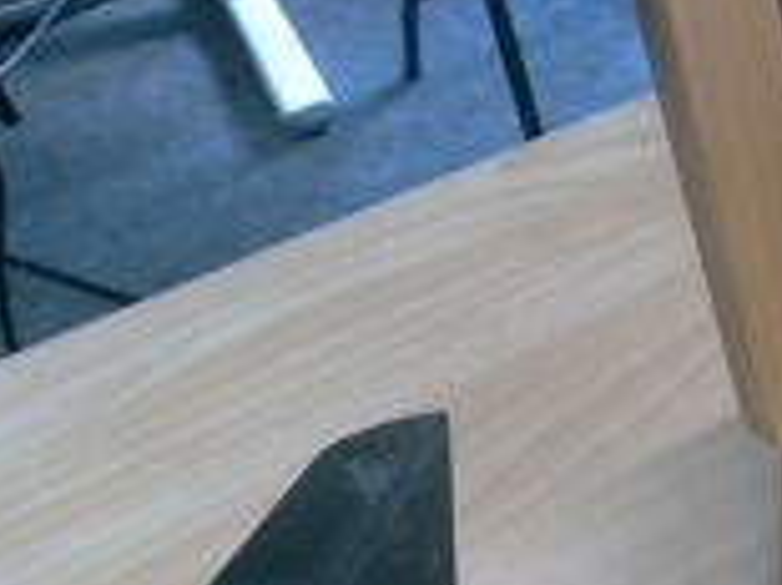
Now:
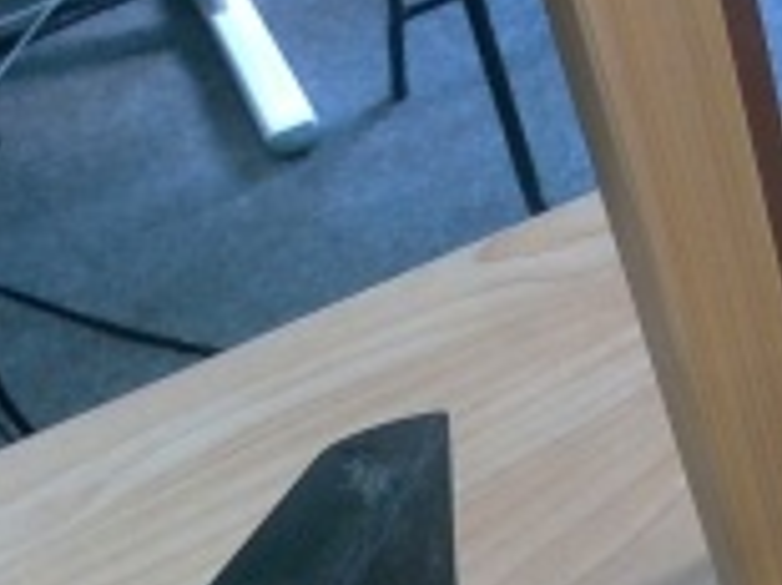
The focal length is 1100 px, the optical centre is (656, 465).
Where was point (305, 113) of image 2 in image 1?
[320, 93]
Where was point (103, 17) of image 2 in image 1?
[120, 2]
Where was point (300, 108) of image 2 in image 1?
[315, 88]
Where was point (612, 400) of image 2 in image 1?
[631, 290]
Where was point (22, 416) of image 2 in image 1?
hidden
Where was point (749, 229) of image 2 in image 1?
[764, 26]
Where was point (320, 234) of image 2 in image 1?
[335, 210]
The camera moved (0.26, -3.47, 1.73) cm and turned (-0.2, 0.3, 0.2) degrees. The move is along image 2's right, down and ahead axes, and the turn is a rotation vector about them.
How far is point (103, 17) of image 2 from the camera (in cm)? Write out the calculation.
Match in image 1: (120, 2)
Lens distortion: small
Without the rotation = (120, 2) rotated by (0.2, -0.3, -0.2) degrees = (110, -2)
Disparity in y = -2 − 17 = -19 px
Pixels from centre = -2 − 465 = -467 px
Depth = (focal length × move down − pixels from centre × move ahead) / disparity = (1100 × (-3.47) − (-467) × 1.73) / (-19) = (-3817 − (-807.91)) / (-19) = -3009.09 / (-19) = 158.4 cm
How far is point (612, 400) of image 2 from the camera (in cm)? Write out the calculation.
Match in image 1: (631, 290)
Lens distortion: small
Without the rotation = (631, 290) rotated by (0.2, -0.3, -0.2) degrees = (625, 286)
Disparity in y = 286 − 400 = -114 px
Pixels from centre = 286 − 465 = -179 px
Depth = (focal length × move down − pixels from centre × move ahead) / disparity = (1100 × (-3.47) − (-179) × 1.73) / (-114) = (-3817 − (-309.67)) / (-114) = -3507.33 / (-114) = 30.8 cm
